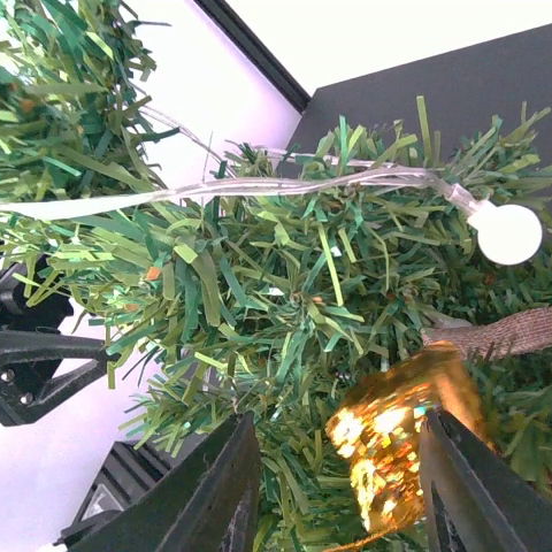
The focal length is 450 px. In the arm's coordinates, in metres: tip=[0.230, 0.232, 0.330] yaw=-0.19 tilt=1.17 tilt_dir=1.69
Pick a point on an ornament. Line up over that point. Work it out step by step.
Ornament: pixel (373, 430)
Going straight down, the gripper lands at: (392, 455)
Gap right in the image: about -0.003 m
Gap up in the image: about 0.006 m
Image right, in the arm's axes = (cos(yaw), sin(yaw)) = (cos(-0.19), sin(-0.19)) = (0.982, -0.189)
Image up, in the arm's axes = (-sin(yaw), cos(yaw)) = (0.189, 0.982)
Move = gap right * image right + gap up * image up = -0.003 * (0.982, -0.189) + 0.006 * (0.189, 0.982) = (-0.002, 0.006) m
Goal = tip + move = (0.230, 0.232) + (-0.002, 0.006) = (0.228, 0.238) m
Distance to move = sqrt((-0.002)^2 + 0.006^2) = 0.006 m
Lined up before the move (within 0.02 m)? 0.006 < 0.02, so yes
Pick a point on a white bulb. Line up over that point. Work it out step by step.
White bulb: pixel (508, 229)
Going straight down, the gripper lands at: (392, 455)
Gap right in the image: about 0.042 m
Gap up in the image: about 0.048 m
Image right, in the arm's axes = (cos(yaw), sin(yaw)) = (cos(-0.19), sin(-0.19)) = (0.982, -0.189)
Image up, in the arm's axes = (-sin(yaw), cos(yaw)) = (0.189, 0.982)
Move = gap right * image right + gap up * image up = 0.042 * (0.982, -0.189) + 0.048 * (0.189, 0.982) = (0.050, 0.039) m
Goal = tip + move = (0.230, 0.232) + (0.050, 0.039) = (0.280, 0.271) m
Distance to move = sqrt(0.050^2 + 0.039^2) = 0.063 m
Lined up before the move (within 0.02 m)? 0.063 >= 0.02, so no
